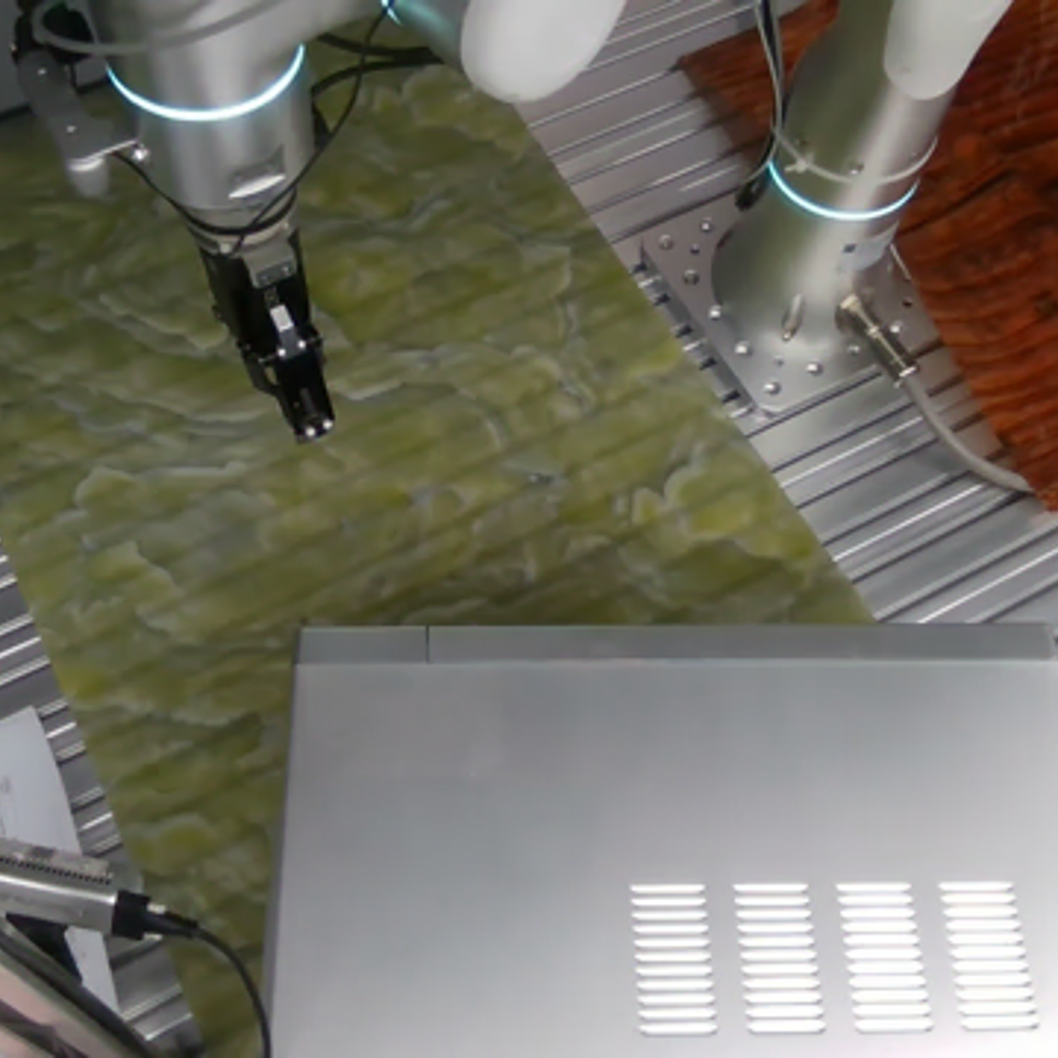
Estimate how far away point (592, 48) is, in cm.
65.9
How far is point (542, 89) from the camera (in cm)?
65.7
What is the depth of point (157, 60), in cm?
64.3
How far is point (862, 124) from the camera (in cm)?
99.7
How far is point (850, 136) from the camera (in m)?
1.010
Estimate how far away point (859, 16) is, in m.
0.930
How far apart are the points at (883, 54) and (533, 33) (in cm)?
41.7
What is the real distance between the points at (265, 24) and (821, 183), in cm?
54.9
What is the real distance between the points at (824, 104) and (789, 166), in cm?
7.7
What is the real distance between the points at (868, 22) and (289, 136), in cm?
43.8
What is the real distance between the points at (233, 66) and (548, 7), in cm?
15.7
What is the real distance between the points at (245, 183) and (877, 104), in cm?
49.4
